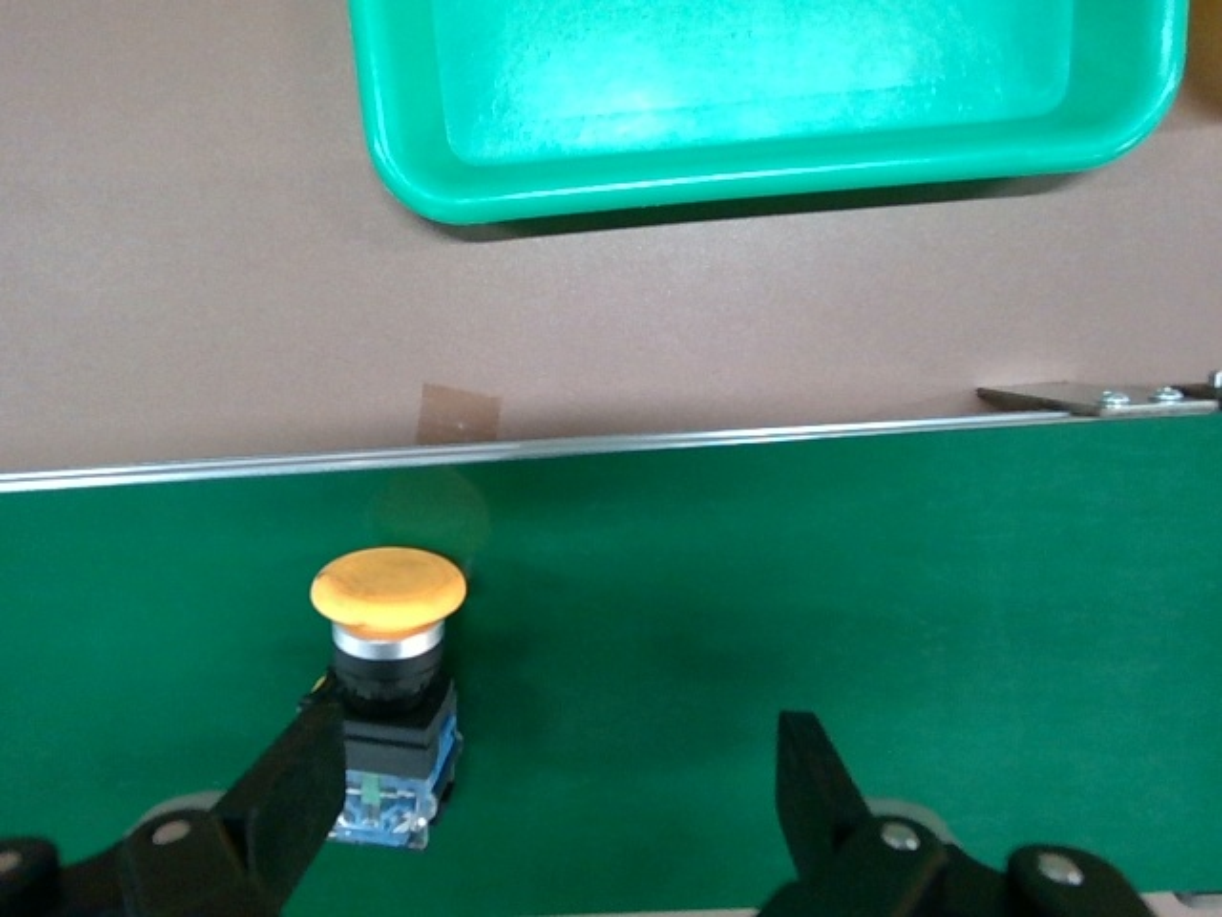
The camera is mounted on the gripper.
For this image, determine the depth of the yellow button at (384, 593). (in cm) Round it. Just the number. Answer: 19
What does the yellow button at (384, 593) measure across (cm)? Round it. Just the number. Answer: 4
